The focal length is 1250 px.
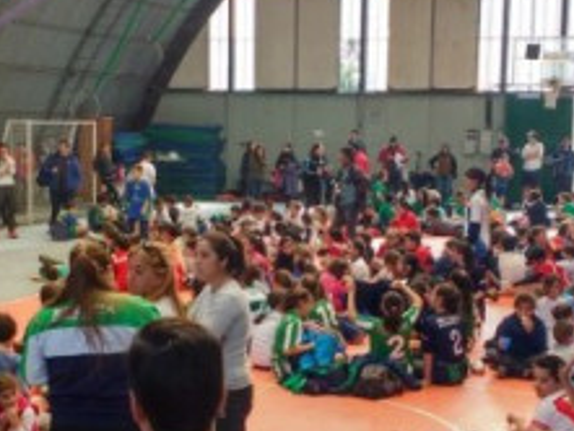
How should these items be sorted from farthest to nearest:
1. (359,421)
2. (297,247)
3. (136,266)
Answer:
(297,247)
(359,421)
(136,266)

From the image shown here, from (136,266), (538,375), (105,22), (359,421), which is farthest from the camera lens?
(105,22)

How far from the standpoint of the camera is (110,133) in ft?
106

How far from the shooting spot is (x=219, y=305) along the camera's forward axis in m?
5.87

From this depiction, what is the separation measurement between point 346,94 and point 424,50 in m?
2.45

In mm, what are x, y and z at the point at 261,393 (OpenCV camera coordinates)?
(-236, 1624, 11308)

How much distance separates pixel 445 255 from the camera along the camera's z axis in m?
14.4

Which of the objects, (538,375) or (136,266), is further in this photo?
(538,375)

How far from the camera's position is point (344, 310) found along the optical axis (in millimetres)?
14204

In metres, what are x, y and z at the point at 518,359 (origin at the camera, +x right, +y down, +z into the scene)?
(2.22, 1.39, 11.87)

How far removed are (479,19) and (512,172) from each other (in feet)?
16.6

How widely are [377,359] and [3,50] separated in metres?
18.5

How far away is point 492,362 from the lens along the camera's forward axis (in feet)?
39.5

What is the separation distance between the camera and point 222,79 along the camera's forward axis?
118 ft

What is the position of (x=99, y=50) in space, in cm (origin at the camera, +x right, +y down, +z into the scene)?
(-472, -414, 3206)

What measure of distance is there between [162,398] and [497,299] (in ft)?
46.6

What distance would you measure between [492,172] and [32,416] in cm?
2167

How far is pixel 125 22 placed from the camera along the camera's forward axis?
32.0 meters

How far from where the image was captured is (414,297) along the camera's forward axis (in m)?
12.6

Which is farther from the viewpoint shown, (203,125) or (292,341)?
(203,125)

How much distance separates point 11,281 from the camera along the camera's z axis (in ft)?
59.0

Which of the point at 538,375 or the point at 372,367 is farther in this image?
the point at 372,367

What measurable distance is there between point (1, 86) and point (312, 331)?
18.8 metres
